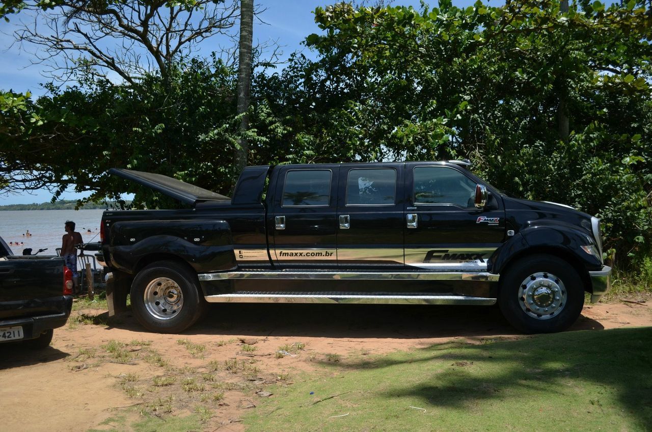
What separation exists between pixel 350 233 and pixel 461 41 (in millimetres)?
5968

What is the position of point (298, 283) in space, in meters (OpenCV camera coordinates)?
(-0.35, 0.86, 7.34)

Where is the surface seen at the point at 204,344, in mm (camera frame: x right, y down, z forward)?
(-1513, 1589, 7172)

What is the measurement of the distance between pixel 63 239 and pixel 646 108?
40.2 feet

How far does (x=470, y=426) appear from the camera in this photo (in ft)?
12.2

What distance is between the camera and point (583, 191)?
10.2m

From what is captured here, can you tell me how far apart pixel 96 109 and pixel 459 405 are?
10005 millimetres

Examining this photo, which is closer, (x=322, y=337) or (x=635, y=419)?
(x=635, y=419)

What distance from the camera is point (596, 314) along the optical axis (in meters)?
8.12

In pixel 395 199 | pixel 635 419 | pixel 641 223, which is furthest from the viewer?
pixel 641 223

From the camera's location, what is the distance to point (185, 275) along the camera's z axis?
758 cm

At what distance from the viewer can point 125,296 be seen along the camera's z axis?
8.14 meters

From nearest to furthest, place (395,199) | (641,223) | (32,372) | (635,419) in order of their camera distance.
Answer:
(635,419)
(32,372)
(395,199)
(641,223)

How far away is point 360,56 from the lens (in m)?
12.2

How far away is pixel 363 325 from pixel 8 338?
435 cm

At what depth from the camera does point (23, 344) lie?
7.12 metres

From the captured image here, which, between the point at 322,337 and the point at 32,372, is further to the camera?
the point at 322,337

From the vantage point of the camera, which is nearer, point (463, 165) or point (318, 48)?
point (463, 165)

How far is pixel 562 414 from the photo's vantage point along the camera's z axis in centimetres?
372

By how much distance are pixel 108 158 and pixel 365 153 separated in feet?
16.4

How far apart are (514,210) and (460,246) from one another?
0.78 meters

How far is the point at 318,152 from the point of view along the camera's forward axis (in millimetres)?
11500

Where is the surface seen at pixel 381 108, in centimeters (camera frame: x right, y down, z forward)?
(113, -218, 1170)
